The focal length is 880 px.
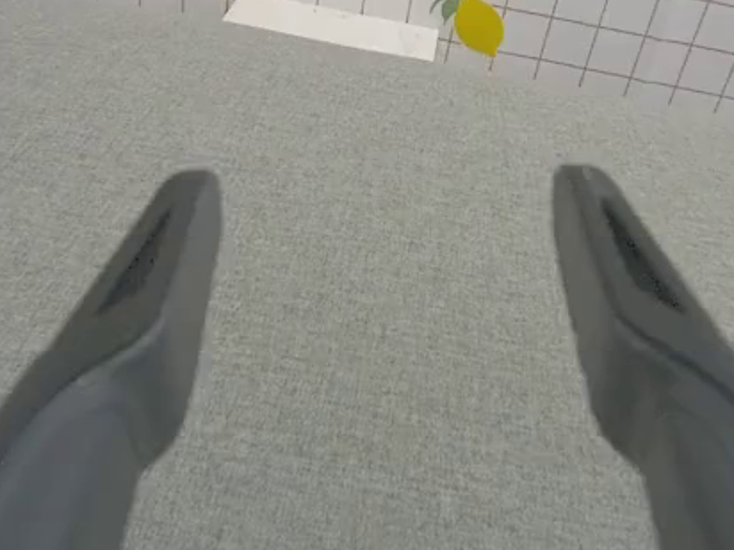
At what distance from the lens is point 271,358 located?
0.829 ft

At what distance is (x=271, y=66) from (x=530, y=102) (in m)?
0.12

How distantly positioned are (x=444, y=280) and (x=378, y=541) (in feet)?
0.31

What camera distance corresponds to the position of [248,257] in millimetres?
282

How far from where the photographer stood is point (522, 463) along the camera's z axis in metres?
0.24

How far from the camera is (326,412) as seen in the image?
241 millimetres

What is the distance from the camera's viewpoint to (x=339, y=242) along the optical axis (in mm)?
293

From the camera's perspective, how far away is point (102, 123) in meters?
0.33

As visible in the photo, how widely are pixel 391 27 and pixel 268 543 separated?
0.77 meters

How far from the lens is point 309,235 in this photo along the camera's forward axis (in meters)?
0.29

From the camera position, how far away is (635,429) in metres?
0.09

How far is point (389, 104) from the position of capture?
1.227 ft

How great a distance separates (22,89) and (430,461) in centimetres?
22.9

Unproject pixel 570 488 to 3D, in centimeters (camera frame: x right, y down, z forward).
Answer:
(5.1, 5.3, 23.3)

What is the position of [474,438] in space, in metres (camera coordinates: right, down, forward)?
(0.028, 0.042, 0.240)

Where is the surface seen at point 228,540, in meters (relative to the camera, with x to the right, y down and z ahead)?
(-0.032, 0.060, 0.212)

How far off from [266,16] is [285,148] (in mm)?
602
